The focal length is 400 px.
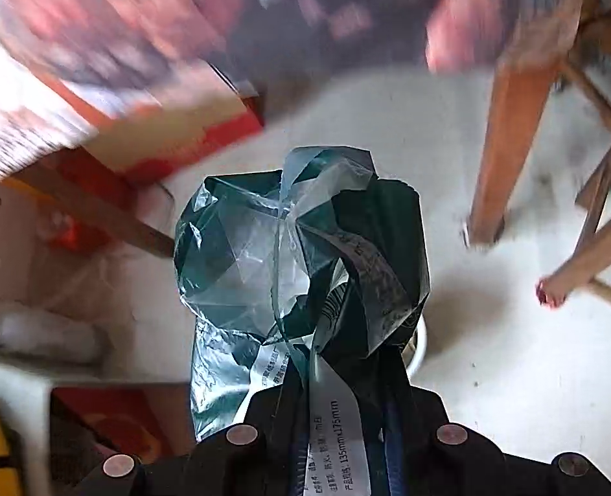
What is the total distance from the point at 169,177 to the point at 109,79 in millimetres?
745

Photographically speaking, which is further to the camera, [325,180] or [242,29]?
[242,29]

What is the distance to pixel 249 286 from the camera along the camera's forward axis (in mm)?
95

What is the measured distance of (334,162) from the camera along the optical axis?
0.322 feet

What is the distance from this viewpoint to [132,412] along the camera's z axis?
0.72 metres

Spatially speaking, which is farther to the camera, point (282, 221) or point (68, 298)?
point (68, 298)

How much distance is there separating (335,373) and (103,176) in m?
0.98

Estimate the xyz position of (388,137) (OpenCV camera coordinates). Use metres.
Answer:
(0.177, -0.241, 0.833)

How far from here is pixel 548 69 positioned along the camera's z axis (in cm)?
24.3

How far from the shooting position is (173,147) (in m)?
0.89

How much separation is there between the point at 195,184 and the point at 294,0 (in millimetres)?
793

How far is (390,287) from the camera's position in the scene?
89 mm

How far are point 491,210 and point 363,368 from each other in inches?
20.56

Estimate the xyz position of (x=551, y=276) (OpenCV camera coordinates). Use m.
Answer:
(0.409, 0.046, 0.574)

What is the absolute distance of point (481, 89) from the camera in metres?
0.80

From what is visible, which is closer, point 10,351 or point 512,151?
point 512,151

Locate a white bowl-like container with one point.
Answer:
[419,344]

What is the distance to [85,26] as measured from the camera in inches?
8.25
